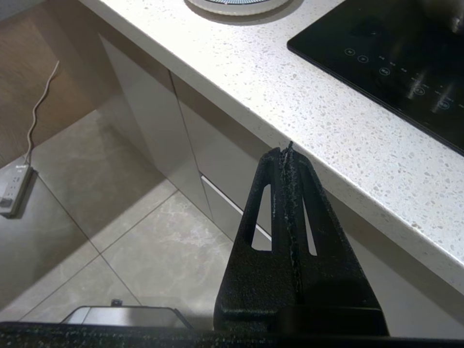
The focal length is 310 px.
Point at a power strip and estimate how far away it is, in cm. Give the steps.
Location: (22, 170)
Endpoints: (5, 216), (25, 164)
Apparent size = sqrt((25 - 5)**2 + (216 - 164)**2) = 56 px
Real size ~ 22.0 cm
Distance = focal length * real size / apparent size = 310 * 22.0 / 56 = 121.8 cm
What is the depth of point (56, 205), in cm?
118.2
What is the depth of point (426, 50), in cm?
37.9
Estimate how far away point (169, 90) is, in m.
0.540
